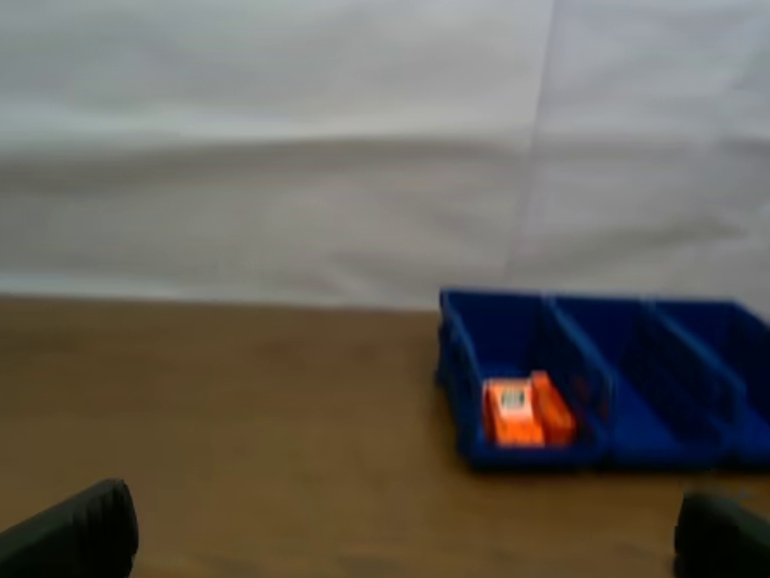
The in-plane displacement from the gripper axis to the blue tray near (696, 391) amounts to 8.5 inches to the right and 7.0 inches down.
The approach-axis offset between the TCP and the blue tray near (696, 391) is 12.1 inches.
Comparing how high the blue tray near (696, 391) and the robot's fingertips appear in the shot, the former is higher.
